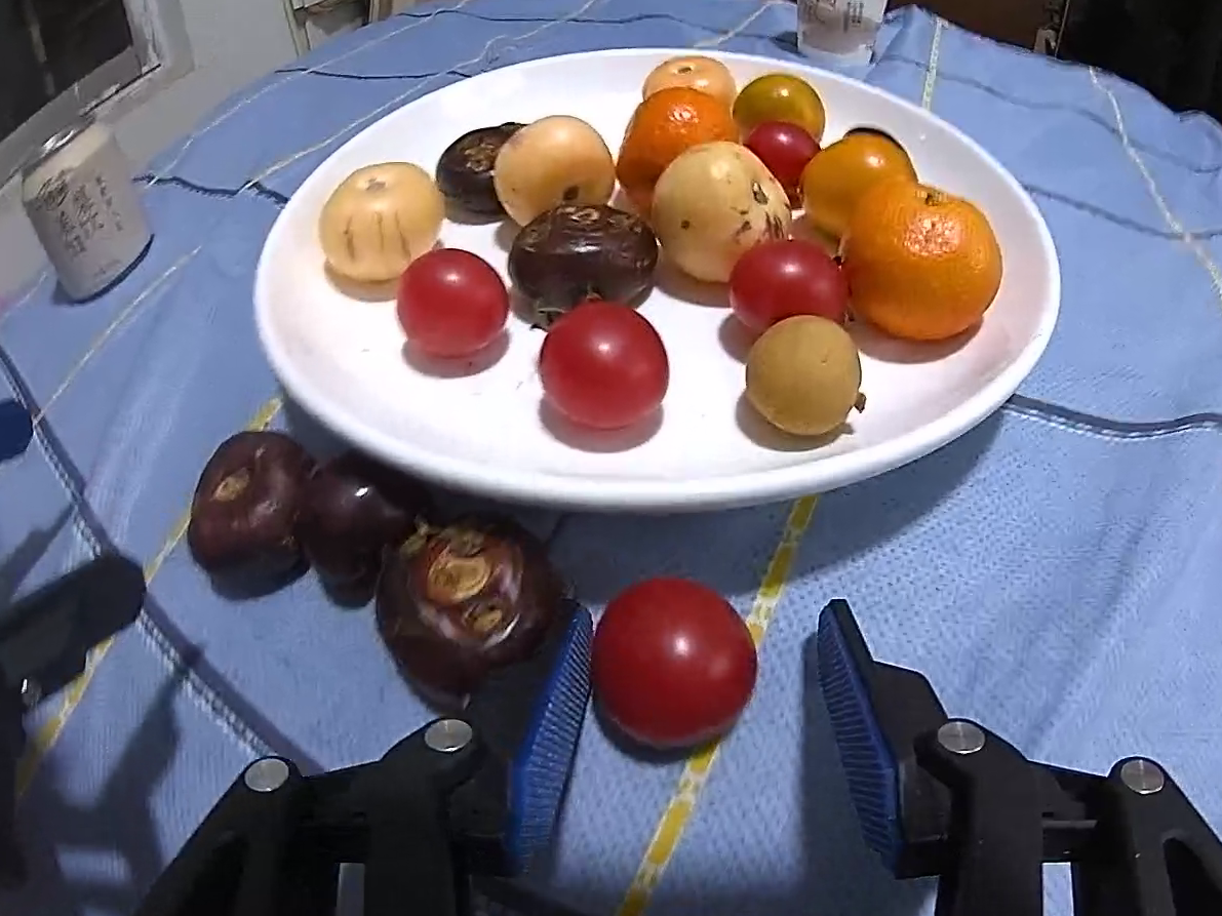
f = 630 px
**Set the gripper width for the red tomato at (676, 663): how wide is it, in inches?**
Around 1.2 in.

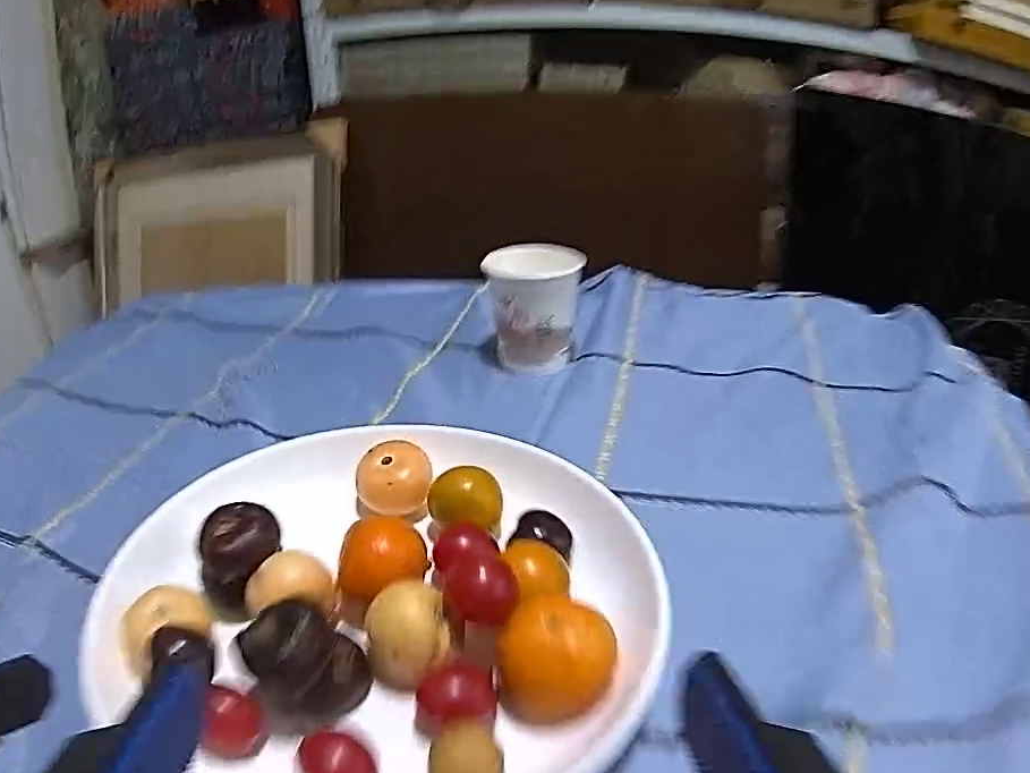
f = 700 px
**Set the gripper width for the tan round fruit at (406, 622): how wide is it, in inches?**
Around 1.3 in.

